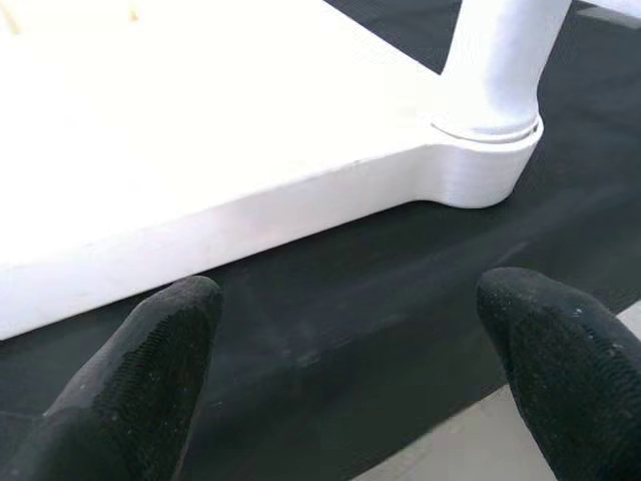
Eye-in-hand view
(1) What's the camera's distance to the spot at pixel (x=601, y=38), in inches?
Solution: ~14.1 in
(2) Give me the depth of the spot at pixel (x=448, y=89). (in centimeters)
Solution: ~17.2 cm
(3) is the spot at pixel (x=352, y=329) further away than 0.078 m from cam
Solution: yep
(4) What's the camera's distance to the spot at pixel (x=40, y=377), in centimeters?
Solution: ~13.2 cm
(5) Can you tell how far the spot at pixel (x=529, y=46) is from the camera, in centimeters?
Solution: ~15.0 cm
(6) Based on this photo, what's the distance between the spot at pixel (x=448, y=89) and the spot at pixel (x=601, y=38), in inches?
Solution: ~11.5 in
